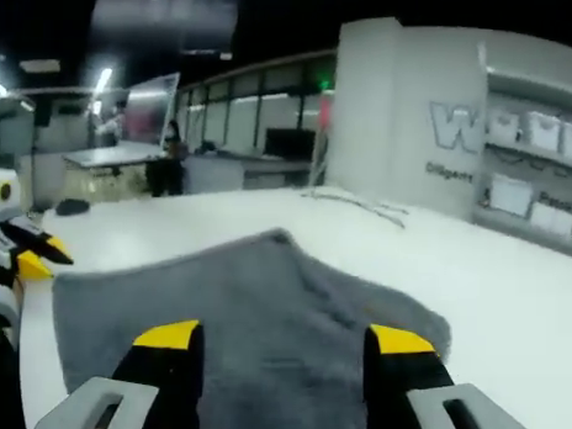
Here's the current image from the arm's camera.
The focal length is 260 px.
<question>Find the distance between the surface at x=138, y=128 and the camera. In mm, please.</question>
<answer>It's roughly 740 mm from the lens.</answer>
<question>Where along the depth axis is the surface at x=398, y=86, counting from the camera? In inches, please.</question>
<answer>Estimated at 94.8 in.</answer>
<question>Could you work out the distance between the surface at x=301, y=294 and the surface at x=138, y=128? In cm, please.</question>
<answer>Straight line: 77.0 cm.</answer>
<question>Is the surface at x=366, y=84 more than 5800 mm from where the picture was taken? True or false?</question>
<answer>false</answer>
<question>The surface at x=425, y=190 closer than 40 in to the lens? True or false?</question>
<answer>false</answer>
